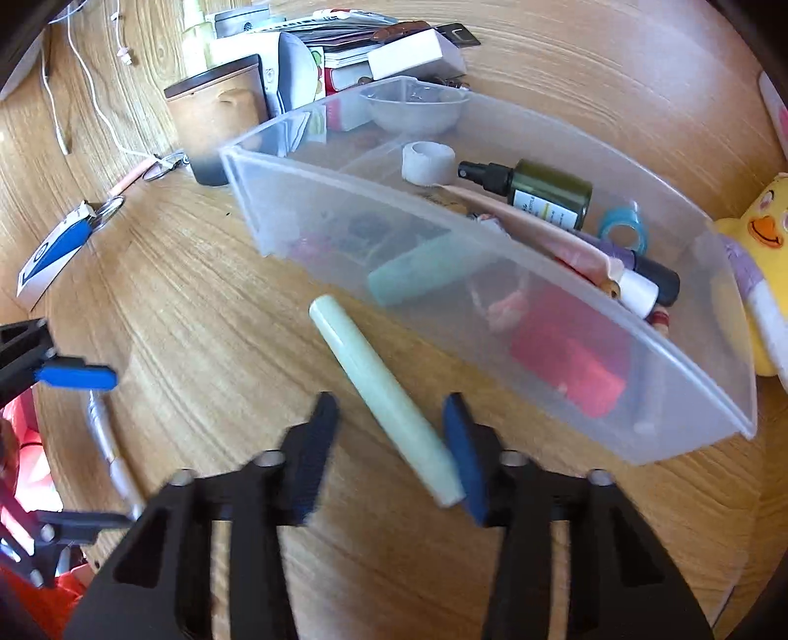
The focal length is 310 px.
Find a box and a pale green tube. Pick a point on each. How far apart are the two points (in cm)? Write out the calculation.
Box: pixel (332, 208), depth ≈ 10.5 cm
Pale green tube: pixel (392, 407), depth ≈ 11.6 cm
Difference in the image plane ≈ 7.9 cm
Depth difference = 11.6 − 10.5 = 1.1 cm
Straight-line distance = √(difference in the image plane² + depth difference²) = √(7.9² + 1.1²) = 8.0 cm
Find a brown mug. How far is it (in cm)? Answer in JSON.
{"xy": [217, 105], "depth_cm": 16.5}
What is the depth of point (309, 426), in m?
0.092
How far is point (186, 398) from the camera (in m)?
0.129
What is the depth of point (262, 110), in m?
0.205
